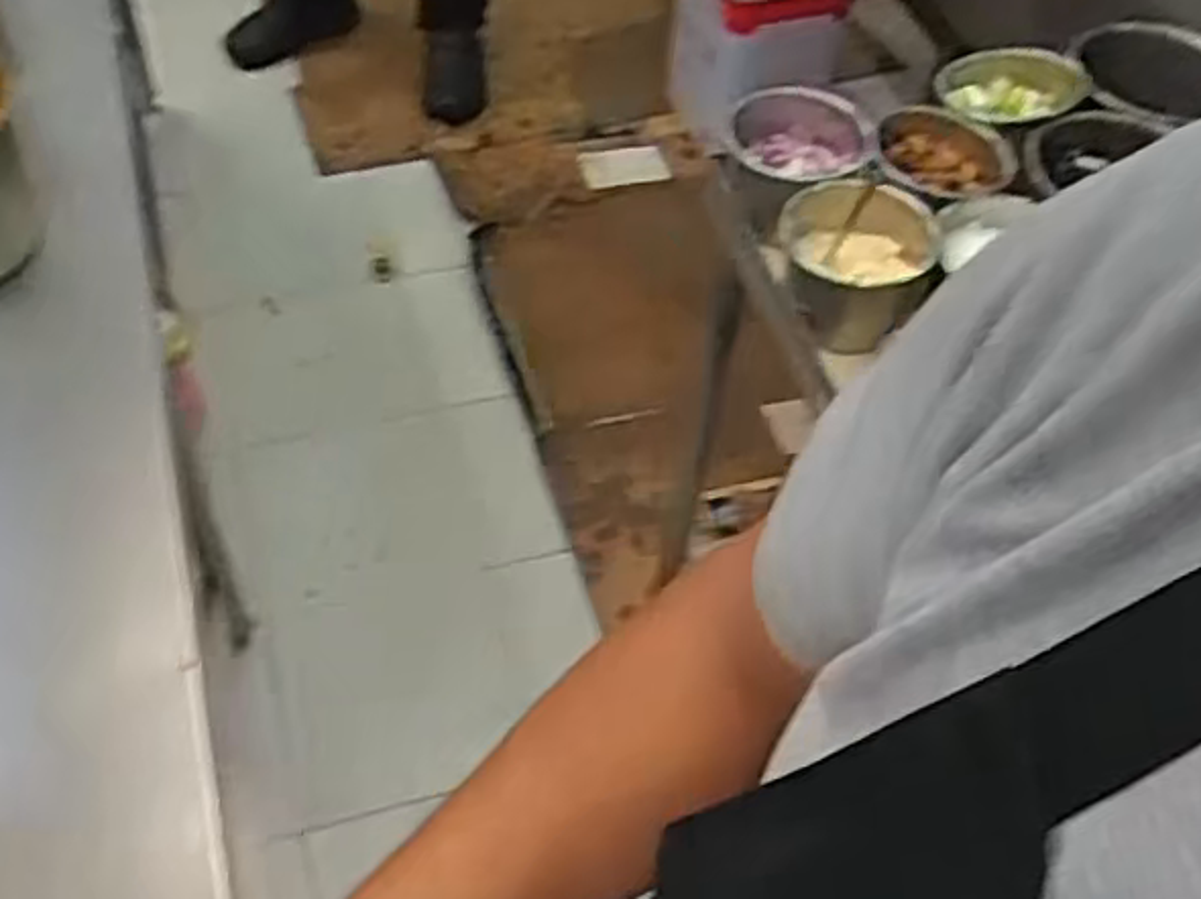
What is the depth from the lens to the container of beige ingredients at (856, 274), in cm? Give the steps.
Edge pixels: (856, 177), (856, 354)
Physical size across the view ≈ 14.6 cm
Size in pixels = 354 - 177 = 177 px
Focal length ≈ 1220 px
Depth = focal length * physical size / size in pixels = 1220 * 14.6 / 177 = 100.6 cm
